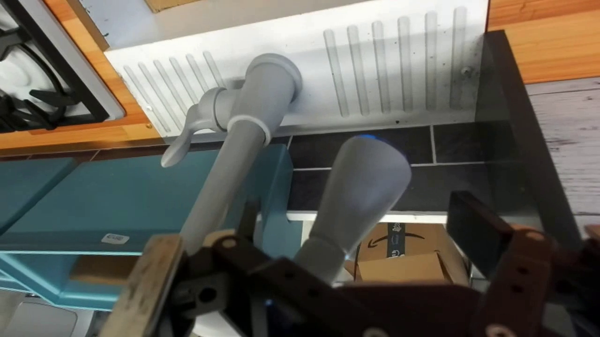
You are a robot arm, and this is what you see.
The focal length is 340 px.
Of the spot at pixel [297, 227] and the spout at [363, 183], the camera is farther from the spot at pixel [297, 227].
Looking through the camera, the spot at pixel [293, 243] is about 293 millimeters away.
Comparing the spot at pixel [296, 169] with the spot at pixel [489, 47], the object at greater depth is the spot at pixel [296, 169].
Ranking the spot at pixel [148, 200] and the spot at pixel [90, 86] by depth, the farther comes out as the spot at pixel [90, 86].
